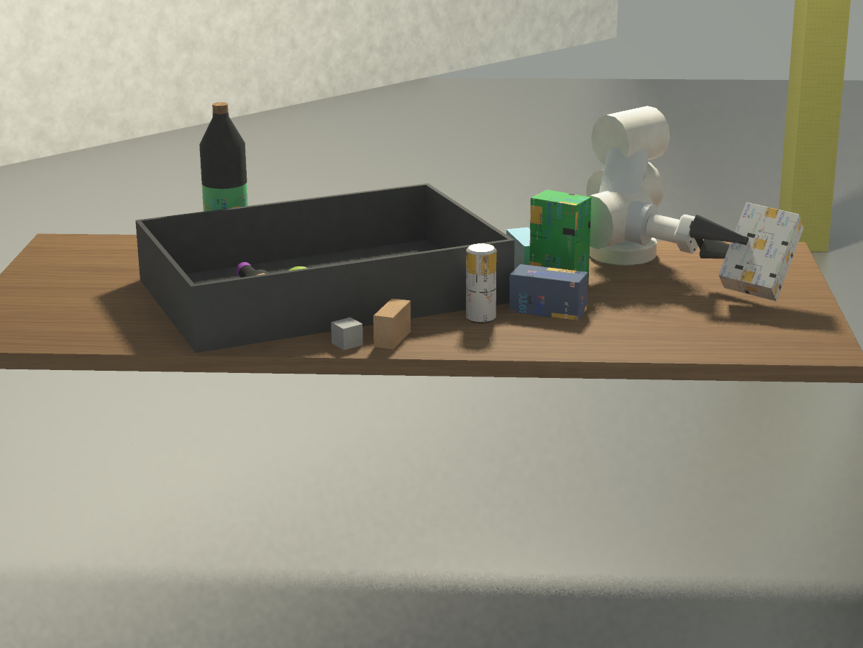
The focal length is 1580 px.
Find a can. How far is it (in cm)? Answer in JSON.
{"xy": [481, 283], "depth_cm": 276.6}
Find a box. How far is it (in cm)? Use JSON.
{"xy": [548, 291], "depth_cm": 281.0}
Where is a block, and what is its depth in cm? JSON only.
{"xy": [346, 333], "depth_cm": 268.1}
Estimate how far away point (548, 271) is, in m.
2.840
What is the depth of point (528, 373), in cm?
264.3
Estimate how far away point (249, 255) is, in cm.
308.6
